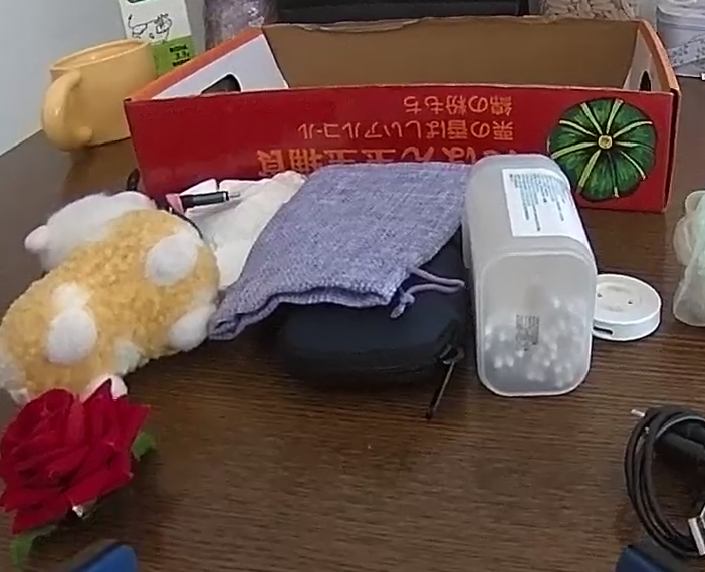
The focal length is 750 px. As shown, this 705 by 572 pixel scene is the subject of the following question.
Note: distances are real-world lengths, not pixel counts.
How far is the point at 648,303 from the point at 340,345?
5.22 inches

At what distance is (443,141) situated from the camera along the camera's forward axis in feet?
1.325

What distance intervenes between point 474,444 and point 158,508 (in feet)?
0.363

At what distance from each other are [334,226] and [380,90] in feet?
0.386

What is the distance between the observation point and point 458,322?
272 millimetres

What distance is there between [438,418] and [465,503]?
0.042 m

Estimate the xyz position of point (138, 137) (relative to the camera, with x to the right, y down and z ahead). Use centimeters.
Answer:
(-13.5, -9.6, 45.5)

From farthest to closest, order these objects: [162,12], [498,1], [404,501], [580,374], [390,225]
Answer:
[162,12] → [498,1] → [390,225] → [580,374] → [404,501]

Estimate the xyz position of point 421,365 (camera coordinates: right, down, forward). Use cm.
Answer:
(2.4, 2.8, 26.4)

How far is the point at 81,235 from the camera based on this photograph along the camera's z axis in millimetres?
317

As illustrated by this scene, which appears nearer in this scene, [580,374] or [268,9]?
[580,374]

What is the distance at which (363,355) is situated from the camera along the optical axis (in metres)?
0.263

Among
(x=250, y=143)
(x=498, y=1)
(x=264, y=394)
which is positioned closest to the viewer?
(x=264, y=394)

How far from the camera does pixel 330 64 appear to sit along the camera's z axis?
2.065ft

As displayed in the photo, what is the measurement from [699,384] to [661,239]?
12.4 cm

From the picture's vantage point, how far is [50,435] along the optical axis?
0.222 m

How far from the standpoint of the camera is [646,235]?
14.56 inches

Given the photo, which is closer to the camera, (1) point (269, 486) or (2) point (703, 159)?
(1) point (269, 486)

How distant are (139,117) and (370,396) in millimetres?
265

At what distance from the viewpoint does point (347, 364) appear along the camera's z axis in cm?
26.5

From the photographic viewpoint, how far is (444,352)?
0.264m

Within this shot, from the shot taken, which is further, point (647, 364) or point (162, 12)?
point (162, 12)

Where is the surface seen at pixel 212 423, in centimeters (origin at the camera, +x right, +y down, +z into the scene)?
(-5.3, 5.1, 27.6)
